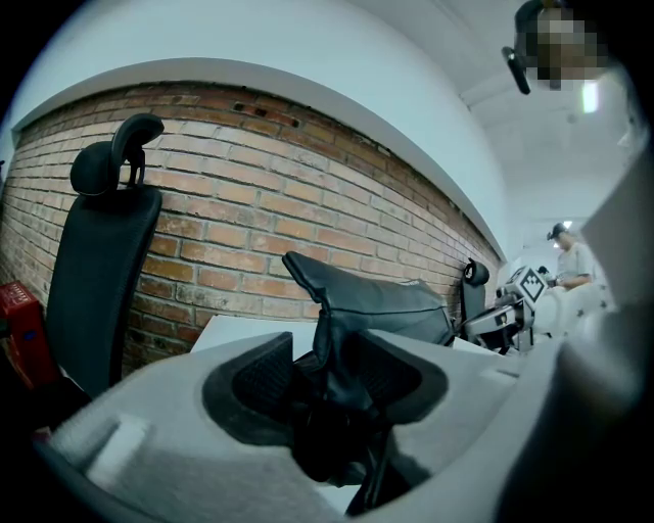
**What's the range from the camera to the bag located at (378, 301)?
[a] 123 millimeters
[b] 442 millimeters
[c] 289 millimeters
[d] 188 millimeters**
a

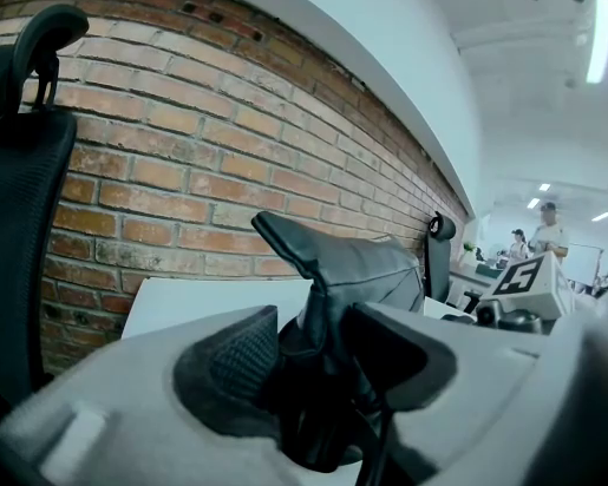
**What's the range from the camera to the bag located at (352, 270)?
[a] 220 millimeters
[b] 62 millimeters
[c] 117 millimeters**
c

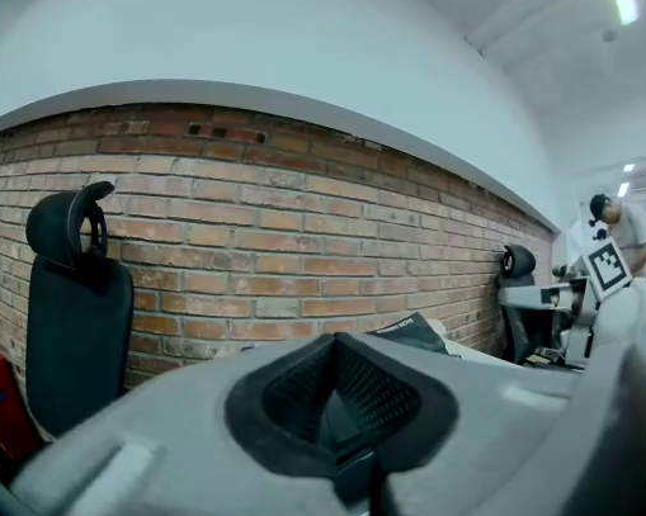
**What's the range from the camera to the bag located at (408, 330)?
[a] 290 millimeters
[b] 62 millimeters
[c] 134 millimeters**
a

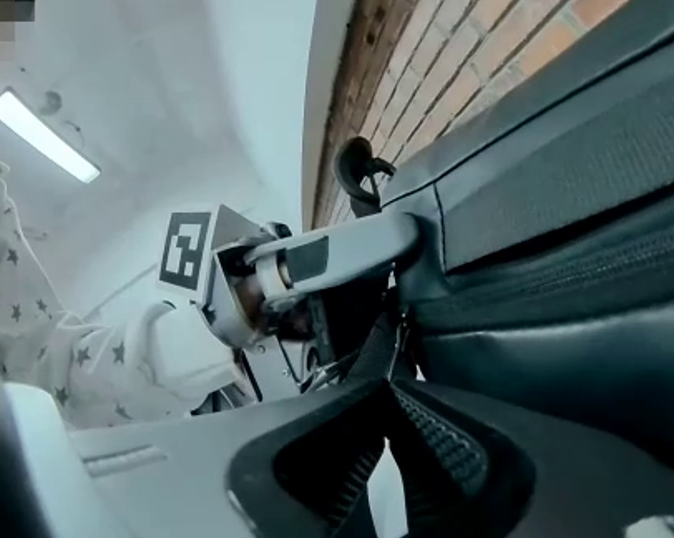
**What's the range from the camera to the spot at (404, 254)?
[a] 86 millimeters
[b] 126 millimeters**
b

